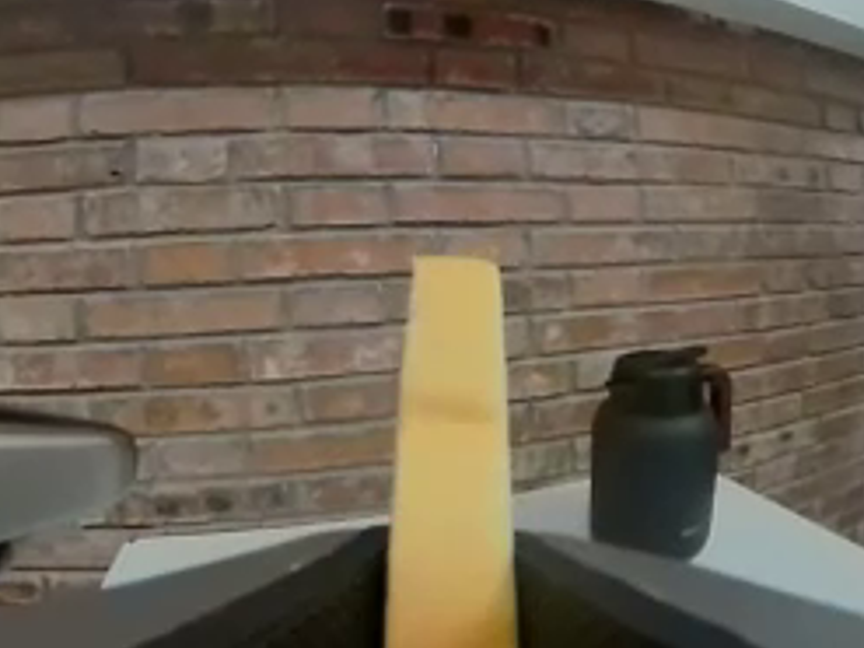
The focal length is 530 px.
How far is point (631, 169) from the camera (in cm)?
72.1
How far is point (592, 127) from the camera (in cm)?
69.9
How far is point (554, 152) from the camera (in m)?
0.683
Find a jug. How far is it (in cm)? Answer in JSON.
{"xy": [662, 429], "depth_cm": 49.0}
